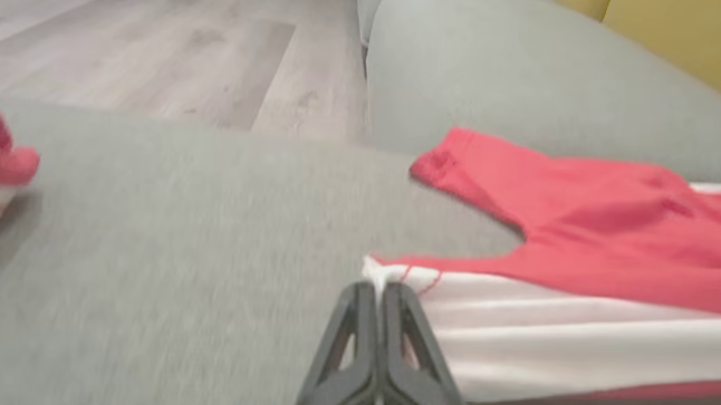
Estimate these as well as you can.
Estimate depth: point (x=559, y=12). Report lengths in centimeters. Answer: I'd say 122.6 centimeters.
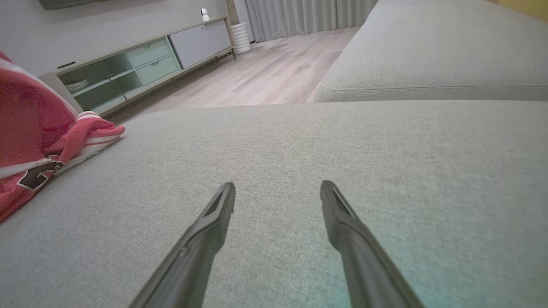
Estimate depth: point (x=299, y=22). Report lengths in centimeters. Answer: I'd say 319.2 centimeters.
